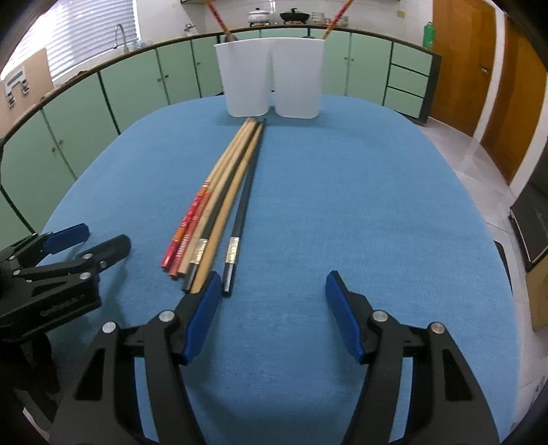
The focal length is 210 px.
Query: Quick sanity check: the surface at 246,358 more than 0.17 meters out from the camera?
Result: no
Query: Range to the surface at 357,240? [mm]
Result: 146 millimeters
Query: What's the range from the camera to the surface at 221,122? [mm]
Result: 281 millimeters
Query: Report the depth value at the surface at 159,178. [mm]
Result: 204 millimeters
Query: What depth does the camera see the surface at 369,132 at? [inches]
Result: 9.9 inches
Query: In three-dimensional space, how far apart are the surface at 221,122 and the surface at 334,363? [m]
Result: 0.317 meters
